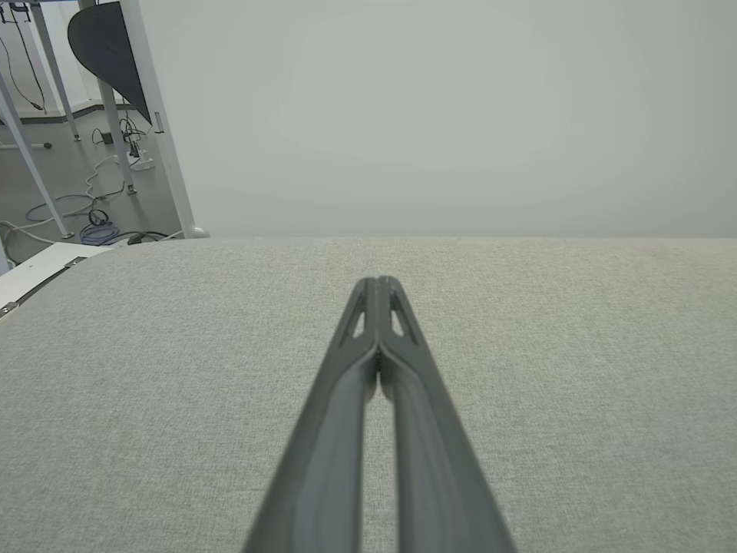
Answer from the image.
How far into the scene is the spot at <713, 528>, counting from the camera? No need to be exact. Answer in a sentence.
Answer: From the lens, the spot at <713, 528> is about 195 millimetres away.
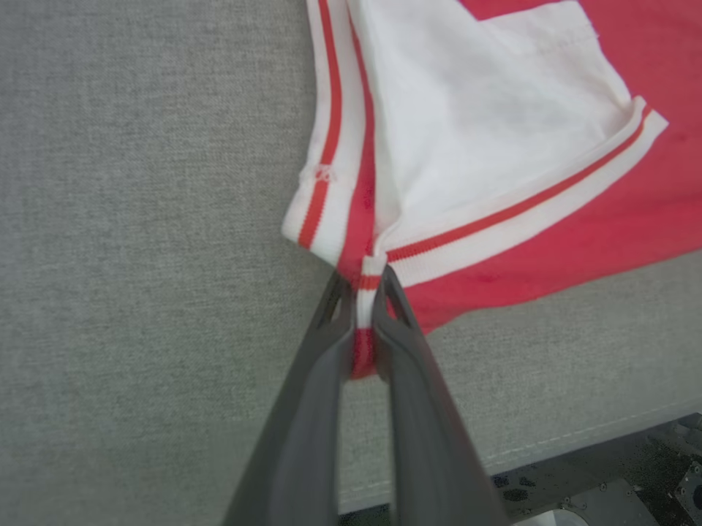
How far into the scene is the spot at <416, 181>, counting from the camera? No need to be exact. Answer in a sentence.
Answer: From the lens, the spot at <416, 181> is about 121 millimetres away.
